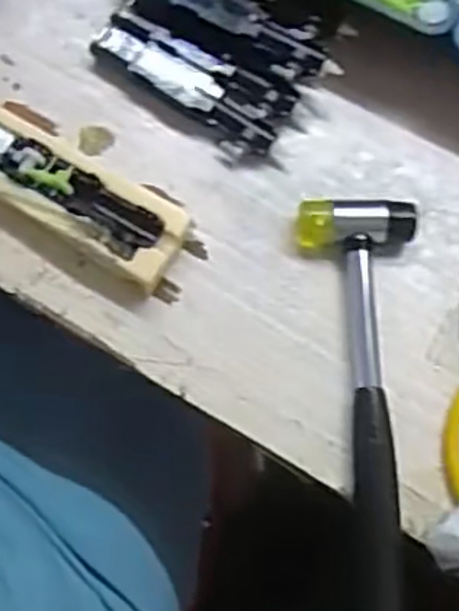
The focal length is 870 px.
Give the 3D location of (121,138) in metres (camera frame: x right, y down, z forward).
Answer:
(-0.063, -0.097, 0.494)

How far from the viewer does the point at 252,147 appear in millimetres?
487

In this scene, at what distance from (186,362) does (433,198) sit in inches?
6.61

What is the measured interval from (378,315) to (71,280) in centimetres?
16.8

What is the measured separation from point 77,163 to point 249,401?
156mm

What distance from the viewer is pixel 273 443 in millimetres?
454

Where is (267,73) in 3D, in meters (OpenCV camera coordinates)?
(0.022, -0.133, 0.487)

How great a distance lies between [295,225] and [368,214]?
4.1 cm

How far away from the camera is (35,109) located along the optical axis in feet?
1.62

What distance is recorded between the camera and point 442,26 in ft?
1.52

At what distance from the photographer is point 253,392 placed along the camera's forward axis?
1.509ft

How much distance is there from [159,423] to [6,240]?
0.19 metres

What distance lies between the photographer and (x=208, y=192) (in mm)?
488

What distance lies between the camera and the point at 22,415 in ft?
1.96

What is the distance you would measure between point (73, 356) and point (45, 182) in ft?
0.60

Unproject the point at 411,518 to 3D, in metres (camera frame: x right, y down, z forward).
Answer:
(0.090, 0.105, 0.448)

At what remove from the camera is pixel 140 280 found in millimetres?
456

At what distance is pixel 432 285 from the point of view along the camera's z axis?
48.4cm
